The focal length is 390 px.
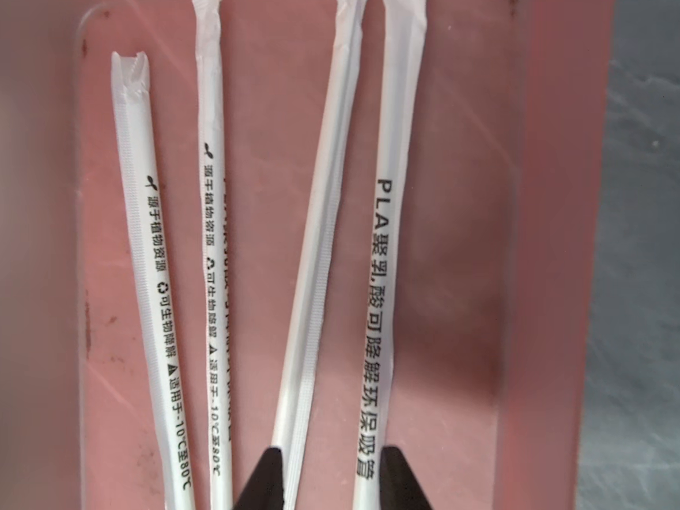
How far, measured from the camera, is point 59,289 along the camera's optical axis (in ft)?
0.51

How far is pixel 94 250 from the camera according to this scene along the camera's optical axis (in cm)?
15.8

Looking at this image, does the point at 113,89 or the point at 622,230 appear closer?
the point at 622,230

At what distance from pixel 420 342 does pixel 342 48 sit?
0.295ft

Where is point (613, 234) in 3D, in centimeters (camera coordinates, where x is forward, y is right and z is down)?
(11.2, 7.8, -0.5)

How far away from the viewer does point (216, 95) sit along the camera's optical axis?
0.13 m

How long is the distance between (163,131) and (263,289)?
0.220 ft

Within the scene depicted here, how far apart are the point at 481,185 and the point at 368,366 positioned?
65 mm

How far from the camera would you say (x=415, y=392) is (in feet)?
0.42

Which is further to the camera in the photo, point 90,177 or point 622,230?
point 90,177

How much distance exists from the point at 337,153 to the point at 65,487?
6.85 inches

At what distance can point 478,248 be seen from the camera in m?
0.12

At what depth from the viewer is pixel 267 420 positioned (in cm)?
14.1

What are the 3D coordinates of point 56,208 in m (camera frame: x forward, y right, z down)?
(0.153, -0.114, -0.017)

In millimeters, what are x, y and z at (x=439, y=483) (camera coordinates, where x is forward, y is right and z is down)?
(129, 32, 70)

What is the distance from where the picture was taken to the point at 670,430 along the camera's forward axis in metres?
0.11

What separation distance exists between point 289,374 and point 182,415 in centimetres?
4.9

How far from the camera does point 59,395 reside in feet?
0.52

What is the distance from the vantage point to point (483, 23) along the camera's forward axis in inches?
4.52

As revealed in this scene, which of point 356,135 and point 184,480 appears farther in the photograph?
point 184,480

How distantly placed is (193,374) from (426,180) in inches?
4.26
